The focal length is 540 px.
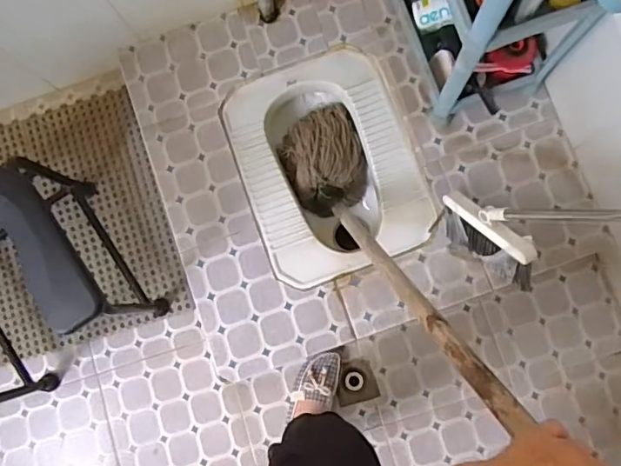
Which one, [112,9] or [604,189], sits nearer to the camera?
[604,189]

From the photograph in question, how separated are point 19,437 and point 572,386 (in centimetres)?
127.6

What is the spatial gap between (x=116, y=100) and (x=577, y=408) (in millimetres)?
1300

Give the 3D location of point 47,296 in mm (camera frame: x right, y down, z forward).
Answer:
(-437, 106, 892)

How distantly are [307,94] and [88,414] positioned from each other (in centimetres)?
92.2

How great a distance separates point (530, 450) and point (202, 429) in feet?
3.08

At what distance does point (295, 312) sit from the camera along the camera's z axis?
1.15 meters

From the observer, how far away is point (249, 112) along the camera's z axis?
1231 mm

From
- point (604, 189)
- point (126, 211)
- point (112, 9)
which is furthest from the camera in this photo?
point (126, 211)

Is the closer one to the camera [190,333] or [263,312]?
[263,312]

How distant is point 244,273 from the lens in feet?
3.83

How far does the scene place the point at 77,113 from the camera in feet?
4.49

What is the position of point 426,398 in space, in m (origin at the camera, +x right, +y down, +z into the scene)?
(0.261, 0.373, 1.208)

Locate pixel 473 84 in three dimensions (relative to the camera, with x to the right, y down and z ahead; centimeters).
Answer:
(34.2, -31.1, 112.5)

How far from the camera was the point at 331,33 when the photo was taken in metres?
1.25

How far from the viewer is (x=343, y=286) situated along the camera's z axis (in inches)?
44.96

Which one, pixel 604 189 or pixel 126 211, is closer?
pixel 604 189

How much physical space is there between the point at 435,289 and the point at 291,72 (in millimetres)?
588

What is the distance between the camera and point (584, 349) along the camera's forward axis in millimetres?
1185

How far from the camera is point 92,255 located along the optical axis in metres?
1.30

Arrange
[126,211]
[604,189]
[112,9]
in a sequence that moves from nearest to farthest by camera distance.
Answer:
[604,189] → [112,9] → [126,211]

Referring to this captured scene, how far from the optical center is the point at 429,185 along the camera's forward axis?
1.18 m

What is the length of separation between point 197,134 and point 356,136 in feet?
1.19
